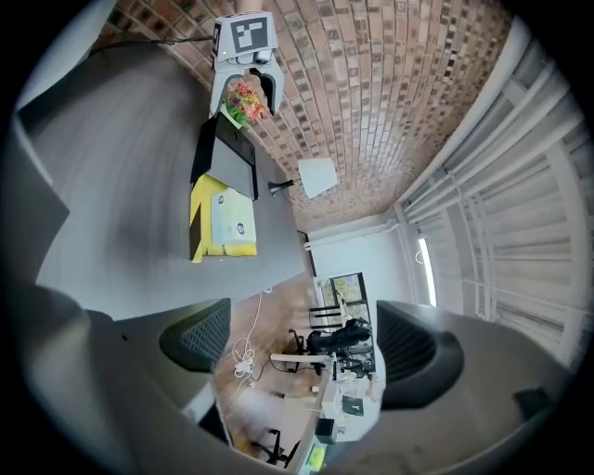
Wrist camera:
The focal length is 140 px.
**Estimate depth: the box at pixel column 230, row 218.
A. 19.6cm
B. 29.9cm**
B. 29.9cm

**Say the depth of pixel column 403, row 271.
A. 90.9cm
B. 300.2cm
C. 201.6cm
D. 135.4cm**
B. 300.2cm

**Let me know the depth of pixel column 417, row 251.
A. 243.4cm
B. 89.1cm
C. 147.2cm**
A. 243.4cm

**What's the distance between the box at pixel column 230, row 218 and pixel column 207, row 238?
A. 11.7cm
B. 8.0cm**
B. 8.0cm

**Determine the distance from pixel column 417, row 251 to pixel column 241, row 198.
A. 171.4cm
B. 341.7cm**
B. 341.7cm

